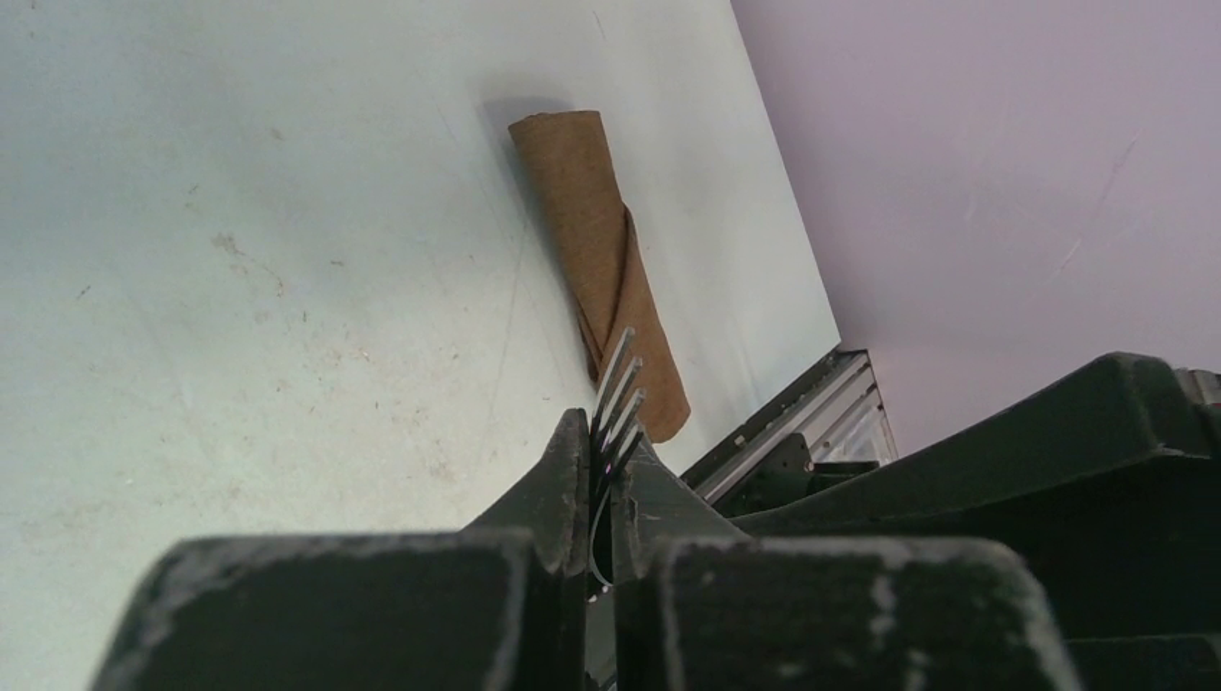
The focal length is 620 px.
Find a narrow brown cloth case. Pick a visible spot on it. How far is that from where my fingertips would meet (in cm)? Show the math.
Where the fingertips would meet: pixel (607, 422), depth ≈ 14.9 cm
Narrow brown cloth case: pixel (562, 144), depth ≈ 44.5 cm
Forward = object depth - fingertip depth = 44.5 - 14.9 = 29.6 cm
Right of the fingertips ≈ -3.5 cm
Down from the fingertips ≈ -16.4 cm
Total distance = √(forward² + right² + down²) = √(29.6² + (-3.5)² + (-16.4)²) = 34.0 cm
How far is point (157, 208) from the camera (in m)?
0.300
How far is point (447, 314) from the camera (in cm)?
39.9
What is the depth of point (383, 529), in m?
0.350
